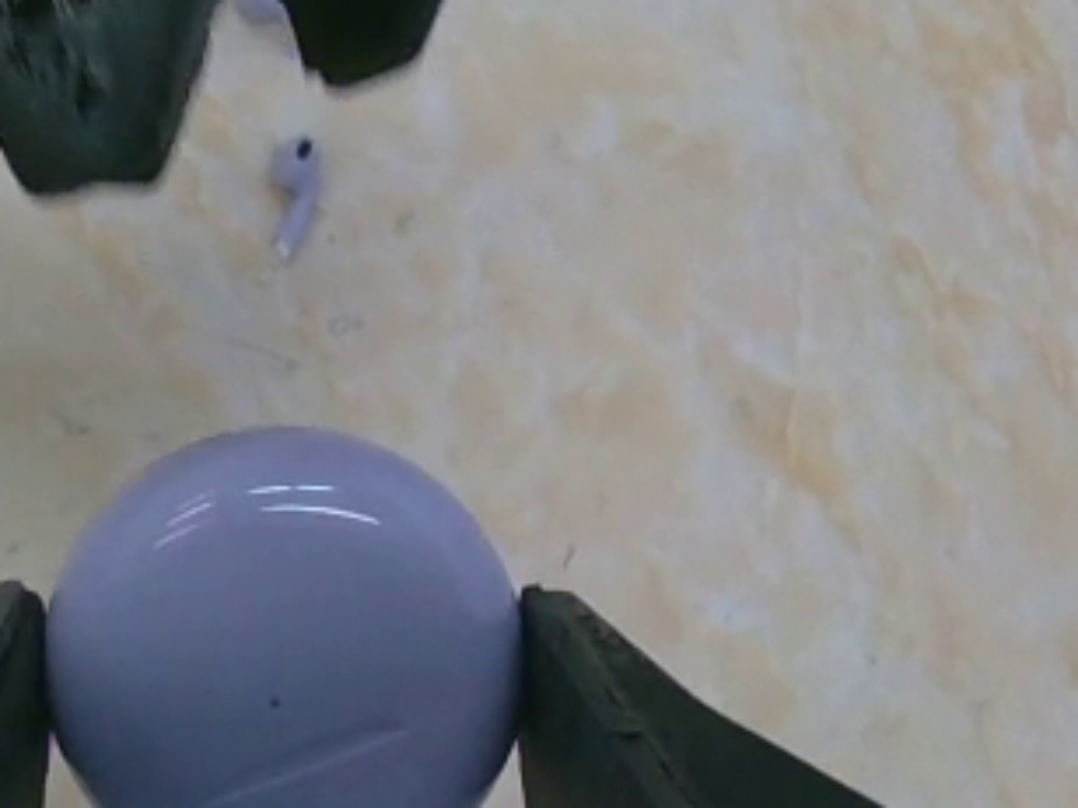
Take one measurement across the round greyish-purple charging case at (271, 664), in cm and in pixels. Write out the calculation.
Actual span ~ 4.6 cm
Endpoints: (50, 664), (519, 664)
Span in the image = 519 - 50 = 469 px
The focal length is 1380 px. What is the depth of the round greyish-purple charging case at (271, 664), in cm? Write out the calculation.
Distance from the camera = focal length * actual span / span in the image = 1380 * 4.6 / 469 = 13.5 cm
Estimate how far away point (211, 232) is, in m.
0.367
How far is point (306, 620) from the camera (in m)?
0.128
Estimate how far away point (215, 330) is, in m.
0.361
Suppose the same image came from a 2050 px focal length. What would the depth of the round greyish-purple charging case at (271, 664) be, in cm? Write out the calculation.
Distance from the camera = focal length * actual span / span in the image = 2050 * 4.6 / 469 = 20.1 cm
